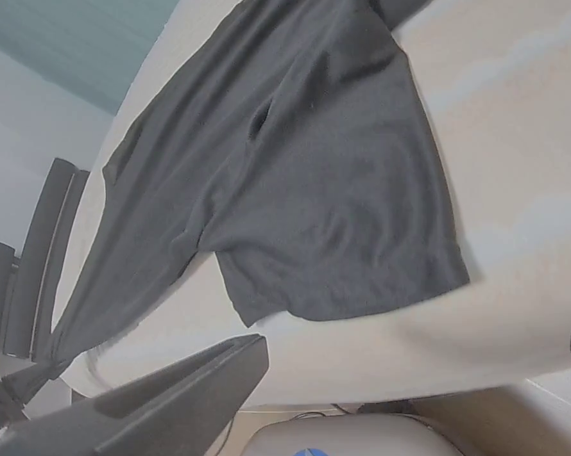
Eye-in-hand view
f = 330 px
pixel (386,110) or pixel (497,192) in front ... pixel (497,192)
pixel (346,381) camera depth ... 16.2 centimetres
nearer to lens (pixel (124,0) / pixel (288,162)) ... pixel (288,162)
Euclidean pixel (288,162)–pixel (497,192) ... 12.0 centimetres
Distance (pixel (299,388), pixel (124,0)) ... 218.5 centimetres
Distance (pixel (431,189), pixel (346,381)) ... 10.5 centimetres
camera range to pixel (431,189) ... 12.0 centimetres
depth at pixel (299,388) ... 19.0 centimetres
